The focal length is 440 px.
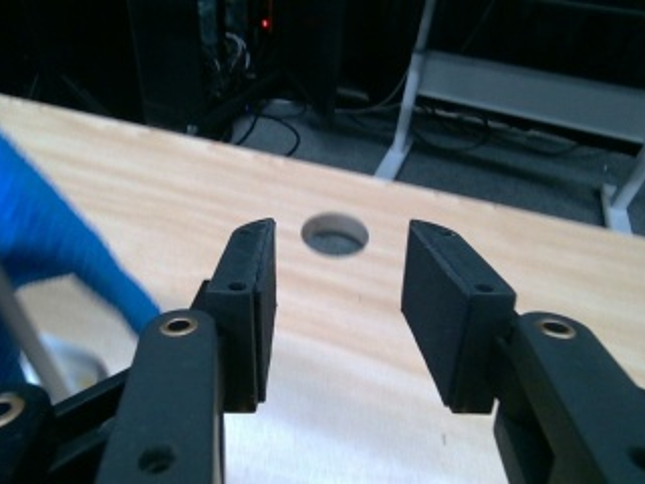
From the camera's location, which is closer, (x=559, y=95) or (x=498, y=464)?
(x=498, y=464)

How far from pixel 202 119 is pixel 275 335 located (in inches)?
56.68

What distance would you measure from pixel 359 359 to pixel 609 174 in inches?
69.98

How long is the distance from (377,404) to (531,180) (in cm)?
157.2

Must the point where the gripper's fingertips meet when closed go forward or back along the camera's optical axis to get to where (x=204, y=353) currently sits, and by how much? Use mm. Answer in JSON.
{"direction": "back", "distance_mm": 52}

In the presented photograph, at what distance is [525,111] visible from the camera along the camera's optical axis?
4.683 ft

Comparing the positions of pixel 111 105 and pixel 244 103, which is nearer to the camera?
pixel 111 105

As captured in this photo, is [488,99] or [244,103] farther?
[244,103]

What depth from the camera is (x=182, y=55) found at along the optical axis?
139.6cm

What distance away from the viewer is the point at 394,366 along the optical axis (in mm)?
245

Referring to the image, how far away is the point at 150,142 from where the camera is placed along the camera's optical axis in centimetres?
40.9

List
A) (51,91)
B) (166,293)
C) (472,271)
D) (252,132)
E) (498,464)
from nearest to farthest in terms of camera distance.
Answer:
(472,271), (498,464), (166,293), (51,91), (252,132)

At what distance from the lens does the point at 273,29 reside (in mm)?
1819

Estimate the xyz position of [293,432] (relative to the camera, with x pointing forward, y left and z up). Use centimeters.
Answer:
(21.3, 1.4, -9.3)

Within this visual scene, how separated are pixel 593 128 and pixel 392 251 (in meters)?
1.377

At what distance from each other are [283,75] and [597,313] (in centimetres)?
185.9

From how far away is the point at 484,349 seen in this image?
3.01 inches

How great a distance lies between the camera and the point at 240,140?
167.9 centimetres

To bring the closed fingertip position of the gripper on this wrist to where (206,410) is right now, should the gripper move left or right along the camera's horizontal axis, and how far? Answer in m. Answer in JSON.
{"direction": "left", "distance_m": 0.018}

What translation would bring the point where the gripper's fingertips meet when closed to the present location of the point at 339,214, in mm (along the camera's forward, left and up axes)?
(231, -9, 28)

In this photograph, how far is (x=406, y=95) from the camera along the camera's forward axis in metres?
1.476

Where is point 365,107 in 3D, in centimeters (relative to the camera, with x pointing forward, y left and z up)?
(191.2, -18.7, 58.3)

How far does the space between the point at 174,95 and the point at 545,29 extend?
51.91 inches

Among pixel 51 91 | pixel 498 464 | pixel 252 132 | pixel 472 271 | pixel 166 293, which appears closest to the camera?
pixel 472 271

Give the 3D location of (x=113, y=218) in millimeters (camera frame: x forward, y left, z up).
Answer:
(323, 157, 18)

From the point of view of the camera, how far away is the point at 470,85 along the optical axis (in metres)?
1.436

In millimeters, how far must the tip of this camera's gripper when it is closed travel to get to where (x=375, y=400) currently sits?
141
